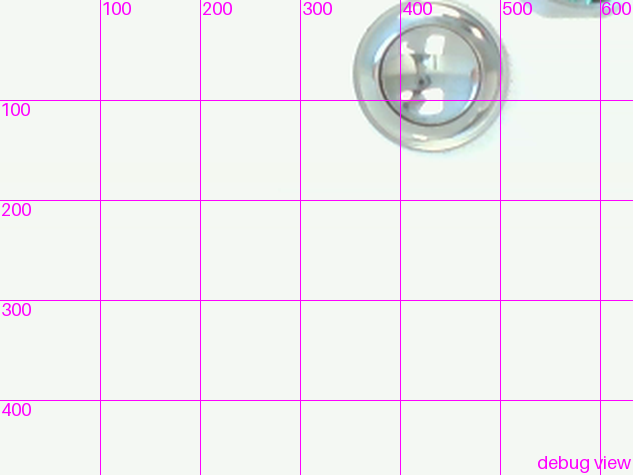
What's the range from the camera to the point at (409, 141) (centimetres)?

45.0 cm

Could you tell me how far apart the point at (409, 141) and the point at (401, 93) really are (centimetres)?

1.8 cm

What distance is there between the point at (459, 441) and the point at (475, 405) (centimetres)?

1.4 cm

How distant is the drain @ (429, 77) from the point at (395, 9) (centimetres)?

2.9 cm

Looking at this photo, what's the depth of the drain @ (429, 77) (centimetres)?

44.8 cm

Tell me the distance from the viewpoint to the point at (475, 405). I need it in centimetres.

45.7 cm

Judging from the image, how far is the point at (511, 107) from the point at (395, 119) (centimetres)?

4.3 cm

